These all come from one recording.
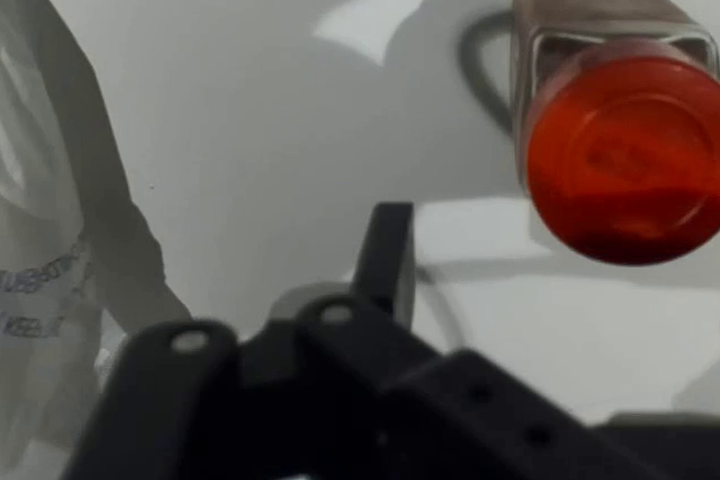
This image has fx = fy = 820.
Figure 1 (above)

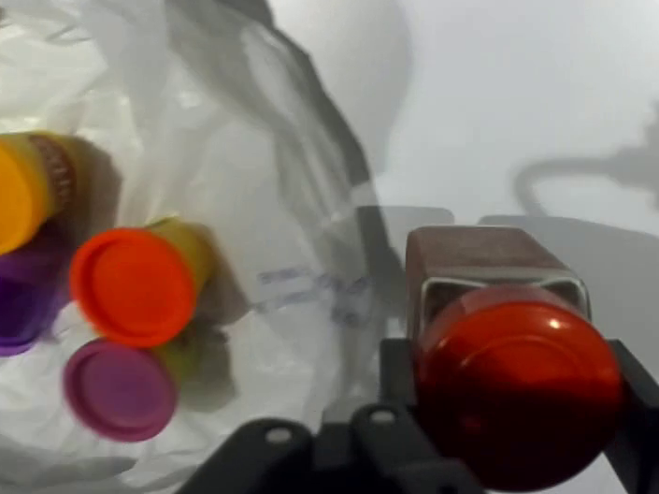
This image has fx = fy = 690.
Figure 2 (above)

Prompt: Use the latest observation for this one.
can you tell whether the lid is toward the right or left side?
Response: left

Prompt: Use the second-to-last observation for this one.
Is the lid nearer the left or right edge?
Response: right

